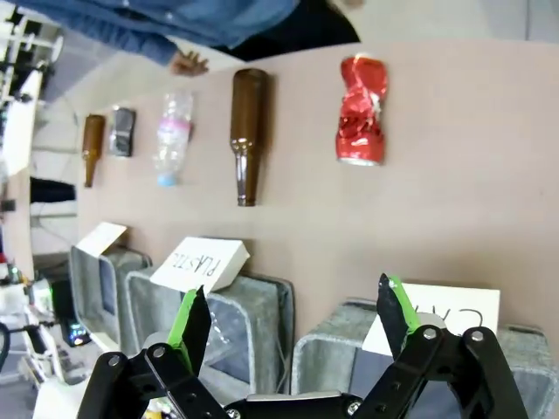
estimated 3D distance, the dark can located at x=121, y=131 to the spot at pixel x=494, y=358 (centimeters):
71.4
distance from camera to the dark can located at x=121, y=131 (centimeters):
61.6
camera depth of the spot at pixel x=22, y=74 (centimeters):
293.0
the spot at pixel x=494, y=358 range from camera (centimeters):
7.9
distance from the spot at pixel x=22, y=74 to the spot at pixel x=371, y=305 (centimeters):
480.9
